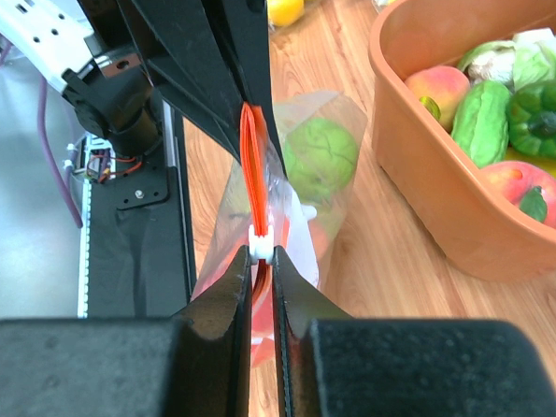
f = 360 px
[INFO] point (121, 324) to the white slider at (263, 246) straight line (centimetres): 10
[INFO] deeper of the white slider at (263, 246) and point (13, 179): point (13, 179)
[INFO] point (121, 324) depth value (centimetres): 3
